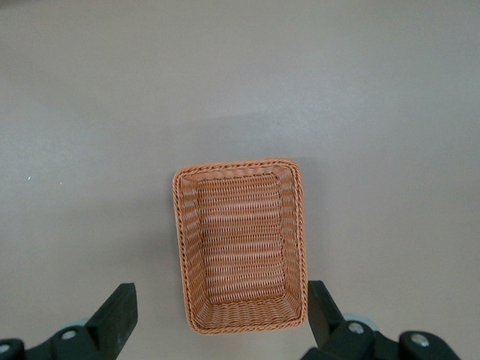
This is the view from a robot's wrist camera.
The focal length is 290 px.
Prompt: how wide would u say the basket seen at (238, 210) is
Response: 9.4 inches

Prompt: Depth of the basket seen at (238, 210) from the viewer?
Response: 24.0 inches

